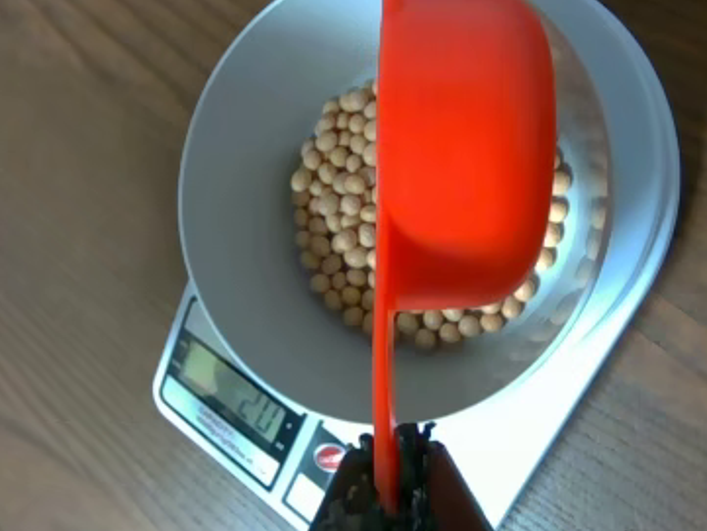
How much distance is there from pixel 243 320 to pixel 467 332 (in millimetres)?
66

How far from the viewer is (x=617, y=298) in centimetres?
18.4

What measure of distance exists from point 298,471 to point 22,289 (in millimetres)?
193

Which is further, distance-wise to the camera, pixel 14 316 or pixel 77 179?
pixel 14 316

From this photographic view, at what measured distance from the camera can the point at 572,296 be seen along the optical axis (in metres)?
0.149

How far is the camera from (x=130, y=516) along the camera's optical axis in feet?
1.025

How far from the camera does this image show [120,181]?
31.1cm

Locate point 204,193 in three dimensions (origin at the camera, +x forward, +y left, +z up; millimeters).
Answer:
(190, 44, 21)

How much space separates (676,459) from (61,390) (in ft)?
0.938

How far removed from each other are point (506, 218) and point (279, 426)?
0.180 m

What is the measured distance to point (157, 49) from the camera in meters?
0.300

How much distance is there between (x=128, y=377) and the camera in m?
0.311

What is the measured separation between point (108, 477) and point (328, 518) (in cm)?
27.8

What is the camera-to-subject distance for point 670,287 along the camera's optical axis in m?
0.206

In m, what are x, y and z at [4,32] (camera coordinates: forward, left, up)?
(0.346, 0.187, 0.125)

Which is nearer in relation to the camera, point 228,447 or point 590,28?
point 590,28

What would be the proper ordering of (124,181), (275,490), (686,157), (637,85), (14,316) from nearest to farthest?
1. (637,85)
2. (686,157)
3. (275,490)
4. (124,181)
5. (14,316)

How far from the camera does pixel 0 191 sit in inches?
13.72

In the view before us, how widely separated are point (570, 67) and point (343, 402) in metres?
0.101

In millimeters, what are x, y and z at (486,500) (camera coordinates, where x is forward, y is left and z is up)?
(213, -45, -79)

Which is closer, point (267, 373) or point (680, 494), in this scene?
point (267, 373)

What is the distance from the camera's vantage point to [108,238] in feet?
1.033

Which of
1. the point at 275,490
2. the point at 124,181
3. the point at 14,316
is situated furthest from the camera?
the point at 14,316
